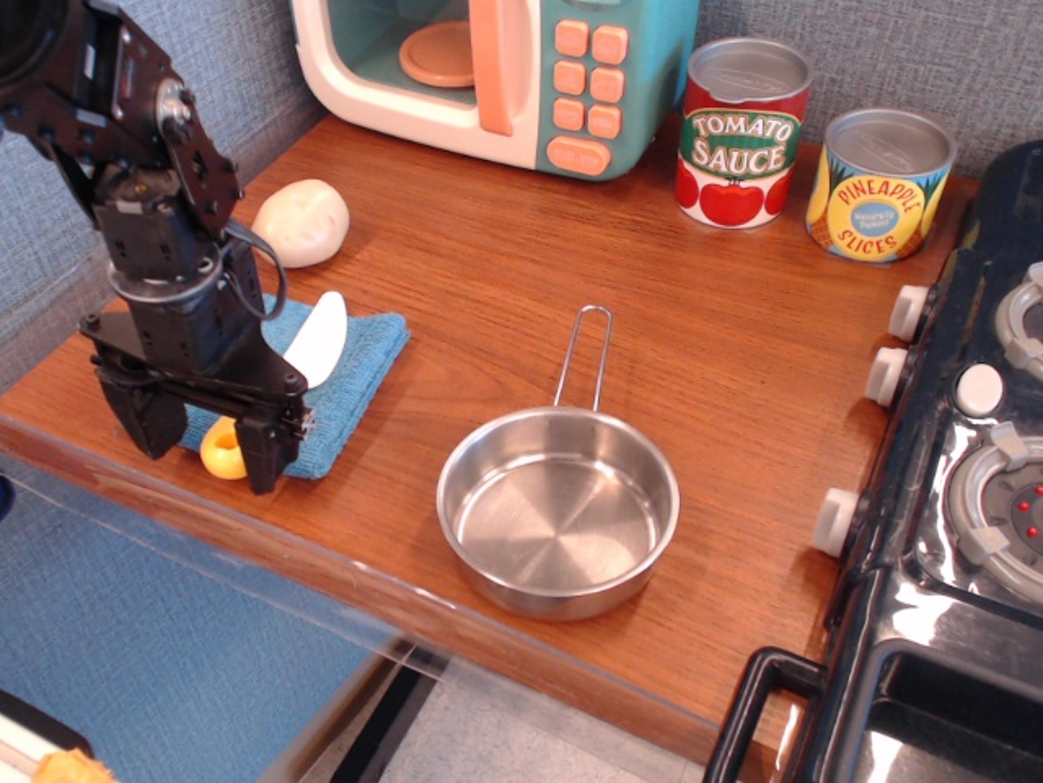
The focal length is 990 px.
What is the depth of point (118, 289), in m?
0.356
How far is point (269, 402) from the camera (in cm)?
39.5
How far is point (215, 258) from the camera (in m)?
0.369
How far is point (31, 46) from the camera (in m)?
0.239
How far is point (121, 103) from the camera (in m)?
0.289
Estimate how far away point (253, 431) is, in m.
0.395
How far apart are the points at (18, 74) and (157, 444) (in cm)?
22.6
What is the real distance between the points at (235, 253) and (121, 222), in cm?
5.1
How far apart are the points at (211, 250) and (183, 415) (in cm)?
11.0
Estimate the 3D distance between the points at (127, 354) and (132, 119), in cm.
13.1
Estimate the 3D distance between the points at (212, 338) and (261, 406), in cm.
3.3
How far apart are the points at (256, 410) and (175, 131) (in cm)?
12.1
